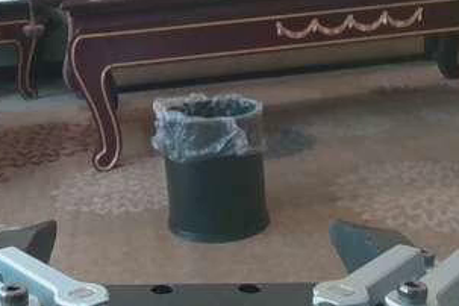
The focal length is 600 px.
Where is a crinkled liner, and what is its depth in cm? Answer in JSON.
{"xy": [197, 126], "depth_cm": 118.9}
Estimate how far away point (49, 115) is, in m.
2.63
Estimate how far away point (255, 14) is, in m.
1.76
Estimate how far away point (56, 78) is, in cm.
363.4
